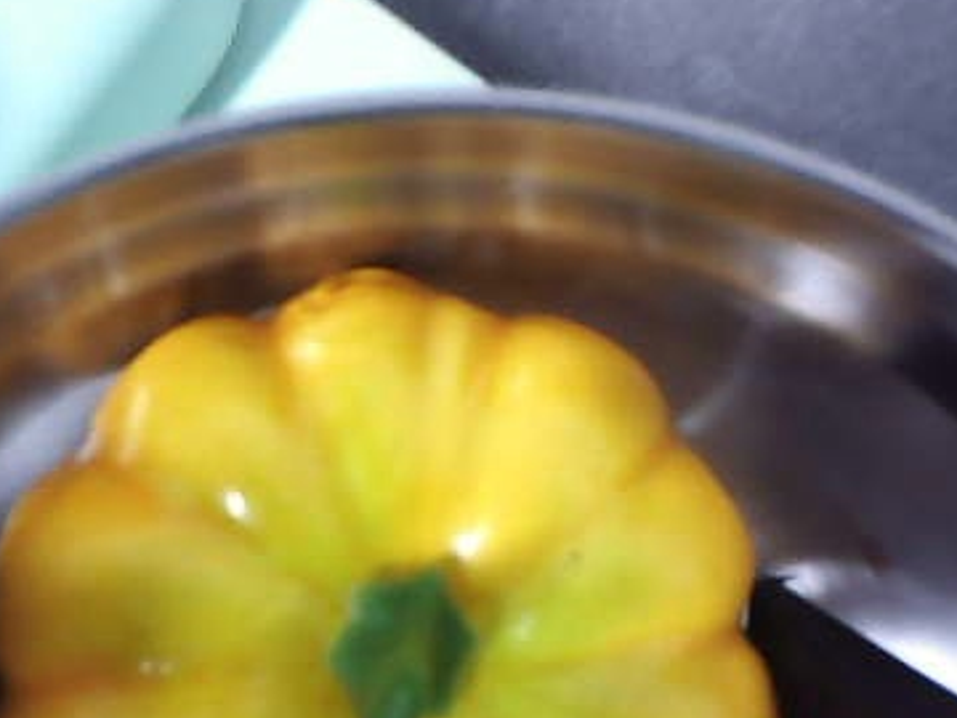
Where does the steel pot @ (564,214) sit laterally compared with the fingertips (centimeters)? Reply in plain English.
Compared with the fingertips, the steel pot @ (564,214) sits off to the side by 1.7cm to the right.
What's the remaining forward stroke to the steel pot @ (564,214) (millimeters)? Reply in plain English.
The approach depth from the fingertips to the steel pot @ (564,214) is about 6mm.
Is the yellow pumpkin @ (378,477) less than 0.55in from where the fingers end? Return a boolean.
false
